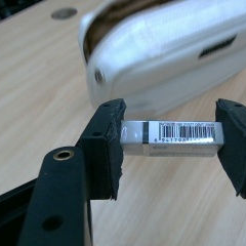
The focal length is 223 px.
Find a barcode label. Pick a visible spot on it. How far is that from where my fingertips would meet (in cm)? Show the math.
Where the fingertips would meet: pixel (175, 135), depth ≈ 11.2 cm
Barcode label: pixel (171, 139), depth ≈ 9.2 cm
Ahead = object depth - fingertip depth = 9.2 - 11.2 = -2.0 cm
Right of the fingertips ≈ -0.4 cm
Down from the fingertips ≈ 0.0 cm
Distance = √(ahead² + right² + down²) = √((-2.0)² + (-0.4)² + 0.0²) = 2.0 cm
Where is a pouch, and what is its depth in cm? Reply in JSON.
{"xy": [179, 48], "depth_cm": 16.5}
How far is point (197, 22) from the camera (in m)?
0.169
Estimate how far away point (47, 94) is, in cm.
27.5
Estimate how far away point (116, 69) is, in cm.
15.5
